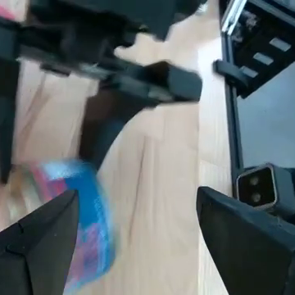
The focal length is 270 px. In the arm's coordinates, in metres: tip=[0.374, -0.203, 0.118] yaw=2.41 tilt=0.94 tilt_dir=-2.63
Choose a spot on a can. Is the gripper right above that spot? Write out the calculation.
Can: pixel (85, 217)
Going straight down, the gripper lands at: (98, 222)
Gap right in the picture ≈ -0.008 m
Gap up in the picture ≈ 0.002 m
Picture right, in the arm's axes = (cos(yaw), sin(yaw)) = (cos(2.41), sin(2.41)) = (-0.744, 0.668)
Picture up, in the arm's axes = (-sin(yaw), cos(yaw)) = (-0.668, -0.744)
Move = gap right * picture right + gap up * picture up = -0.008 * (-0.744, 0.668) + 0.002 * (-0.668, -0.744) = (0.005, -0.007) m
New position = tip + move = (0.374, -0.203) + (0.005, -0.007) = (0.379, -0.210) m
Length of the move = sqrt(0.005^2 + (-0.007)^2) = 0.009 m
Lined up (within 0.02 m)? 0.009 < 0.02, so yes
